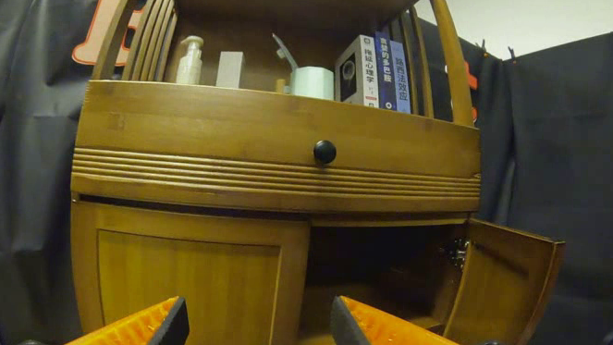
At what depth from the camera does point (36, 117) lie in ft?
1.460

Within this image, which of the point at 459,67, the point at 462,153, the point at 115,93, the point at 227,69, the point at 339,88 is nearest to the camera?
the point at 115,93

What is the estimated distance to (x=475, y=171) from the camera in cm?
37.3

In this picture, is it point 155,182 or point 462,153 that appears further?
point 462,153

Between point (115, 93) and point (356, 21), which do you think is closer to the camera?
point (115, 93)

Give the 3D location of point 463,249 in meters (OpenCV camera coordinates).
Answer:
(0.234, 0.127, 0.379)

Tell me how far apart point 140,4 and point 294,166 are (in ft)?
2.376

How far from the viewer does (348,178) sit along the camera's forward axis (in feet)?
1.027

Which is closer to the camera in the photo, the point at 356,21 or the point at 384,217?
the point at 384,217

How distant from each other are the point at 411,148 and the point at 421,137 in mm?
23

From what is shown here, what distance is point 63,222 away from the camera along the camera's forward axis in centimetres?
48.5

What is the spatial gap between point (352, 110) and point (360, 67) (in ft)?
0.999

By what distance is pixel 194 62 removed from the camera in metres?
0.509

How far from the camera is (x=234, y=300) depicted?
302mm

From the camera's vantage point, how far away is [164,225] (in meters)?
0.270

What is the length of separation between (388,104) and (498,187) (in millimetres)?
690

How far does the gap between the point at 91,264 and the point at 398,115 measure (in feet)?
1.329

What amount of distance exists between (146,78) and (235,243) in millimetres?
408

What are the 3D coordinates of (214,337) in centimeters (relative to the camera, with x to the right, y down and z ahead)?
(-10.4, 23.2, 30.0)

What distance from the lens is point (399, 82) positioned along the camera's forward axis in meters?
0.563

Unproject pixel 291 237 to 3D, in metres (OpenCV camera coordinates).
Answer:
(-0.014, 0.078, 0.307)

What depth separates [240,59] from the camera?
57.0 centimetres

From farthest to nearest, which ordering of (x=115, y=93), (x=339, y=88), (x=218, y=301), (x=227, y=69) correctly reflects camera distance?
1. (x=339, y=88)
2. (x=227, y=69)
3. (x=218, y=301)
4. (x=115, y=93)
